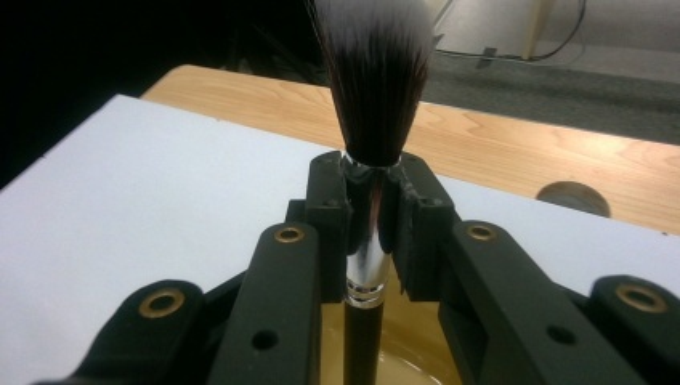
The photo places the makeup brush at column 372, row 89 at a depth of 82 mm.
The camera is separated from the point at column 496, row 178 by 295 mm.
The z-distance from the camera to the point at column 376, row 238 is 99 mm.
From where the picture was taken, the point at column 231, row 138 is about 368 mm away.
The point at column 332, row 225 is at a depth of 79 mm.
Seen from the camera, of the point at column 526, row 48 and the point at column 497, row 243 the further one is the point at column 526, row 48.
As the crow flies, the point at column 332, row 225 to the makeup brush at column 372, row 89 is 33 mm.
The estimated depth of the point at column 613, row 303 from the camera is 58 mm.
